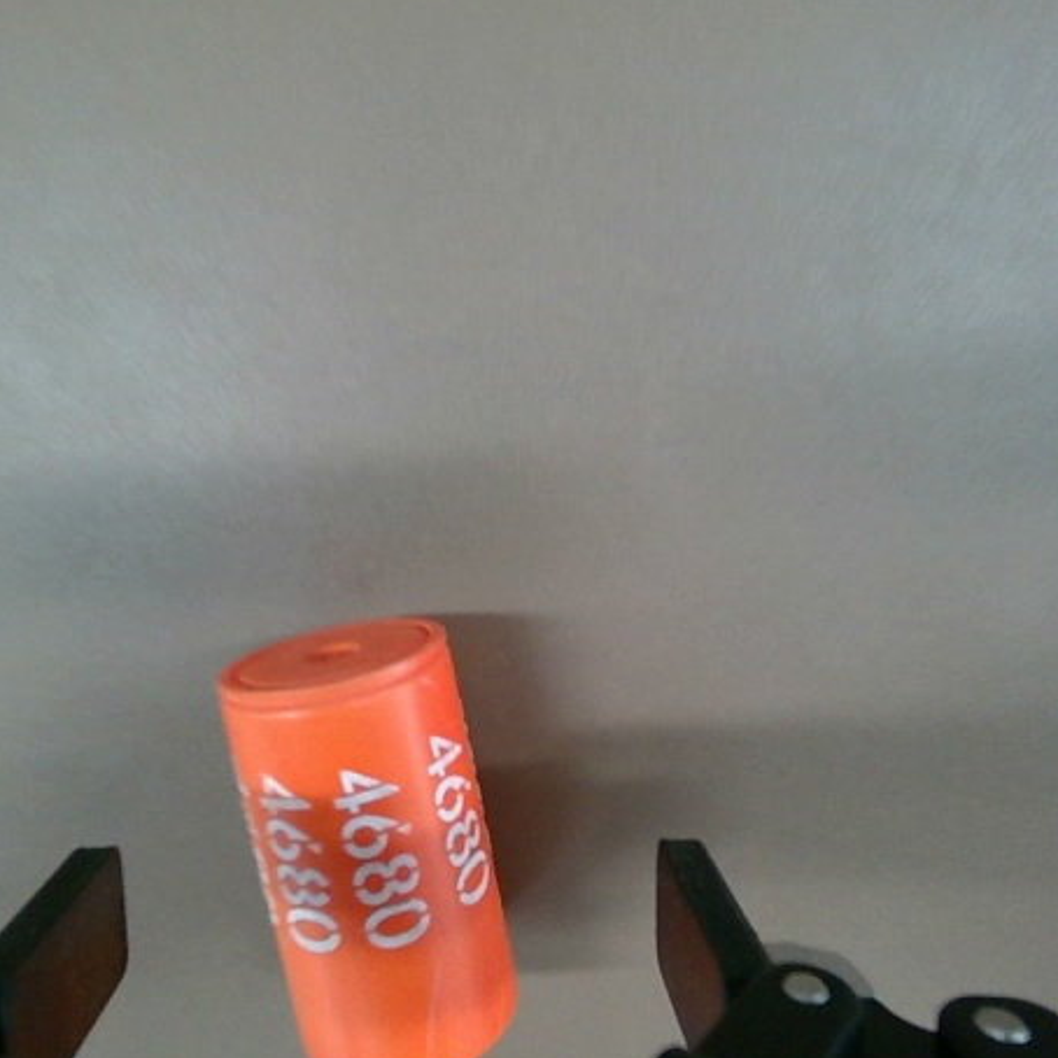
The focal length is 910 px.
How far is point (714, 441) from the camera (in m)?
0.181
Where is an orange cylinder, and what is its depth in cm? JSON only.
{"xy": [343, 721], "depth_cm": 16.3}
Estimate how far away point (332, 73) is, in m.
0.183
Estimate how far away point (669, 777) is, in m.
0.194
